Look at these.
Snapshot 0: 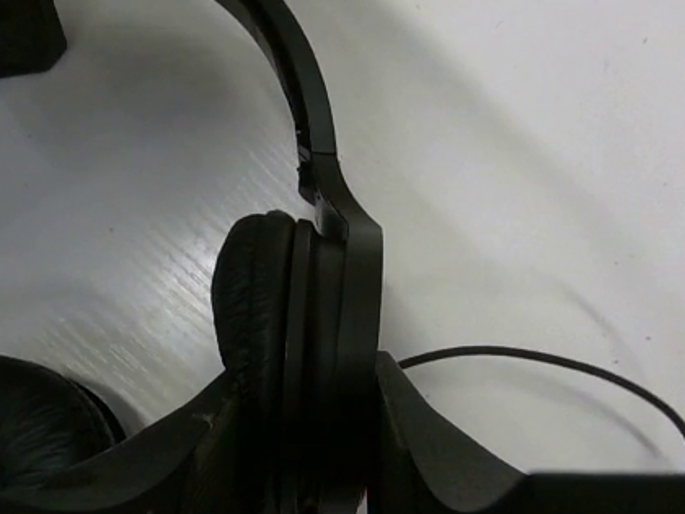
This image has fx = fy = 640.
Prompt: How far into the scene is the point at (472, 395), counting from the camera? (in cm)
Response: 19 cm.

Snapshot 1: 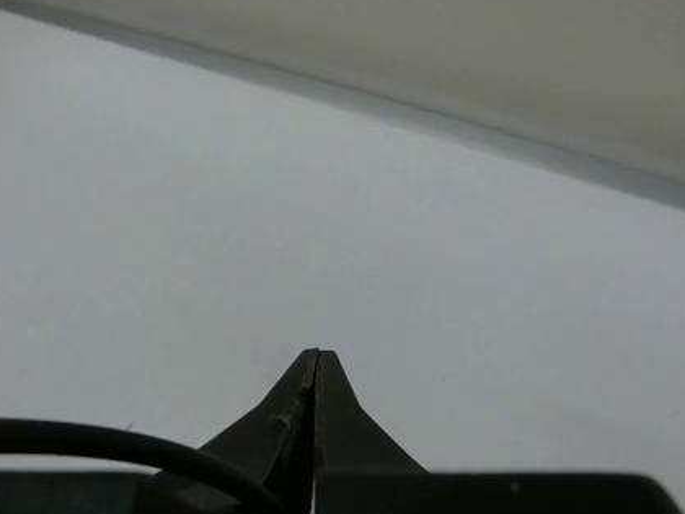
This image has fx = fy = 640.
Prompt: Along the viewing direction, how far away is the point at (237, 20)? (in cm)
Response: 51 cm.

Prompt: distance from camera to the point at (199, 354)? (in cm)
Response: 35 cm.

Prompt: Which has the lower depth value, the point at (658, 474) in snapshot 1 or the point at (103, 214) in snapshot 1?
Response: The point at (658, 474) in snapshot 1.

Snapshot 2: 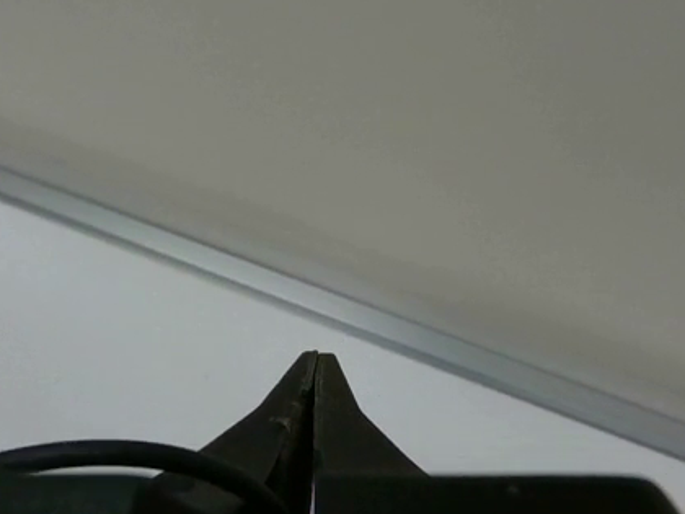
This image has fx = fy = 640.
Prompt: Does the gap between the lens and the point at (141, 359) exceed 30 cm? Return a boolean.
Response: True

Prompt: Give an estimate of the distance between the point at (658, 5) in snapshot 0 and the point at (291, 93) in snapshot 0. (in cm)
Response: 14 cm.

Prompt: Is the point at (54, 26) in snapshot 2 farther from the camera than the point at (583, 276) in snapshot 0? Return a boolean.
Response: True

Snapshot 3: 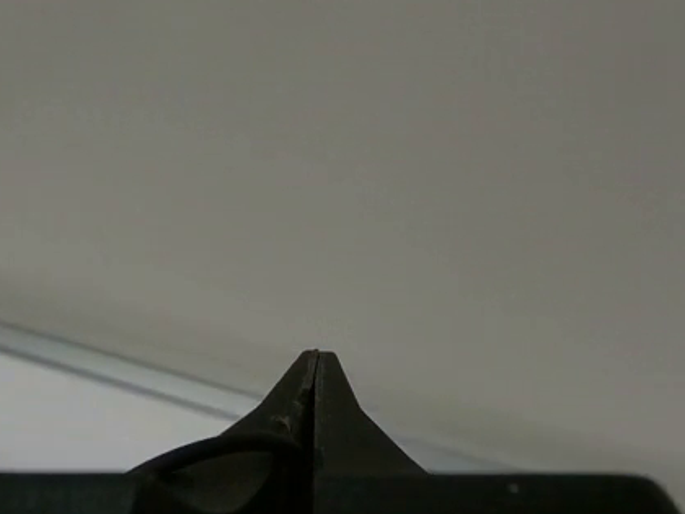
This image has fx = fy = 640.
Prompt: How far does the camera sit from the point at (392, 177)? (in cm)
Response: 37 cm.

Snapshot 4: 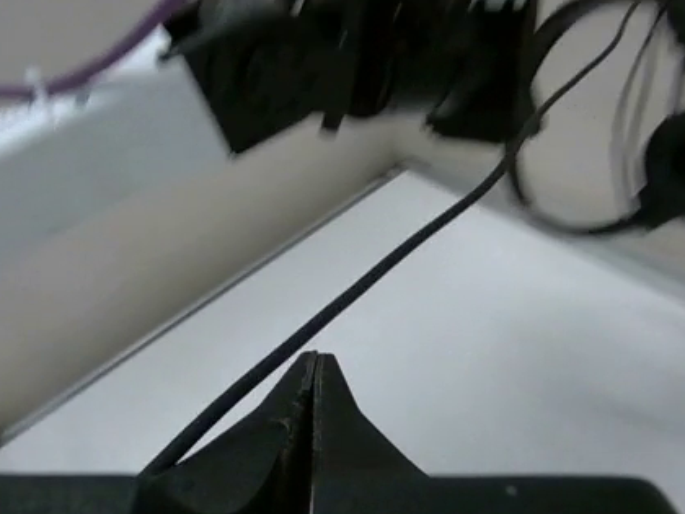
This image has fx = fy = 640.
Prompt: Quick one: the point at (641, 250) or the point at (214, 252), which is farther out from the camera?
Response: The point at (214, 252).

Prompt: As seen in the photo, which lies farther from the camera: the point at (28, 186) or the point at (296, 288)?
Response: The point at (296, 288).

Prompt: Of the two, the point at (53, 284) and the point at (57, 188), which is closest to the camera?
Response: The point at (57, 188).

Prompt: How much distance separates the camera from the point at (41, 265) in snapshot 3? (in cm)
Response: 51 cm.

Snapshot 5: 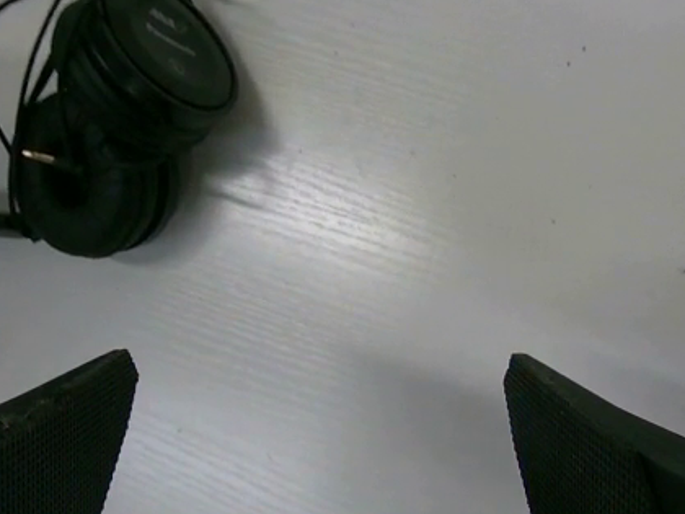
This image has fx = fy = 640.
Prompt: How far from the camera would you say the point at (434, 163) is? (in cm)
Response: 26 cm.

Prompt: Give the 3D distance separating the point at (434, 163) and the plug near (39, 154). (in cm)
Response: 16 cm.

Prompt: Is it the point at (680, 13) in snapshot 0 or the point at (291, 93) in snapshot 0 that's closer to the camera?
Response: The point at (291, 93) in snapshot 0.

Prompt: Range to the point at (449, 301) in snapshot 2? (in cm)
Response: 45 cm.

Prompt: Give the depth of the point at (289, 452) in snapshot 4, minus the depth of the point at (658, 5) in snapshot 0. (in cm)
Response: -13 cm.

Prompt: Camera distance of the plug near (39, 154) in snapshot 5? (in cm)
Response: 26 cm.

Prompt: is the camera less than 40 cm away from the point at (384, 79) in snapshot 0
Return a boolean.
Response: True

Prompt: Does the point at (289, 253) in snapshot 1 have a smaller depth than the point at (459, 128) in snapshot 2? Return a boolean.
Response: False

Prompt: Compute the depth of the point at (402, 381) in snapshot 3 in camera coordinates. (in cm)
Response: 50 cm.

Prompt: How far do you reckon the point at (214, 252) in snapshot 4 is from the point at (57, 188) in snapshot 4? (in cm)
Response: 55 cm.

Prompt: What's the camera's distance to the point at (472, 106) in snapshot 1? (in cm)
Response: 47 cm.

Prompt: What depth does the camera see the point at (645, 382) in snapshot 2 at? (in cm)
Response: 44 cm.

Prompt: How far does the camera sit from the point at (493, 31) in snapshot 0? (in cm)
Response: 21 cm.

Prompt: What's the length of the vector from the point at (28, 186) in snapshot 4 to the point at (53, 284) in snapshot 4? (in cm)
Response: 47 cm.

